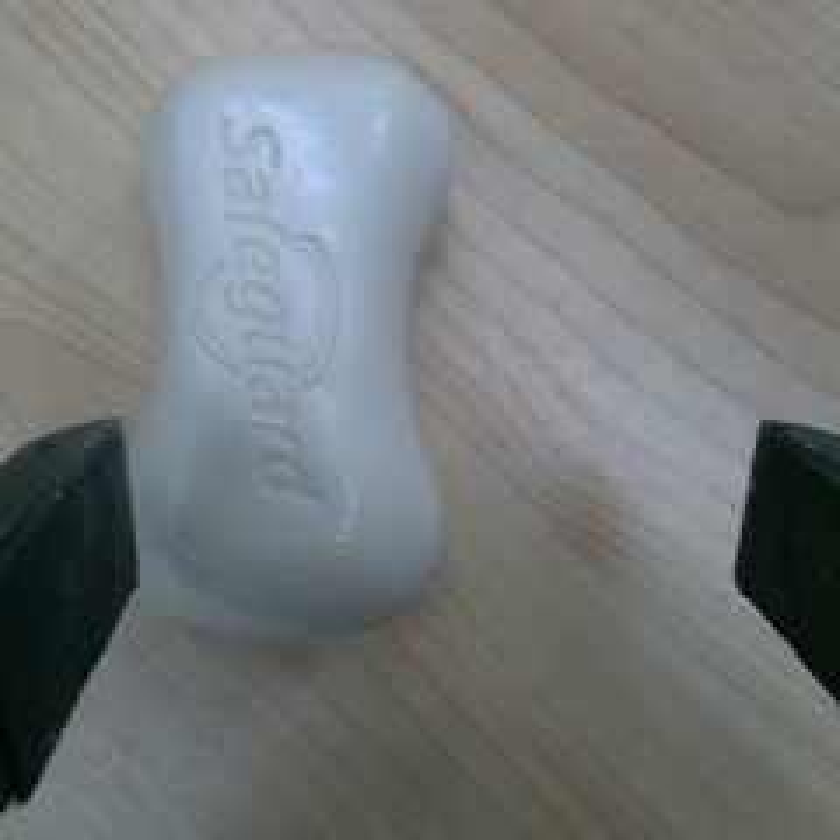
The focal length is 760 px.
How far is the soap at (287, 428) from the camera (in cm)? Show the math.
True size: about 9.0 cm
Endpoints: (281, 635), (298, 50)
Apparent size = sqrt((298 - 281)^2 + (635 - 50)^2) = 585 px
Distance from the camera = focal length * true size / apparent size = 760 * 9.0 / 585 = 11.7 cm
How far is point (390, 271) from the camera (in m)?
0.114
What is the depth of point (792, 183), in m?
0.138
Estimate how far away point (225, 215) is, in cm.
11.1
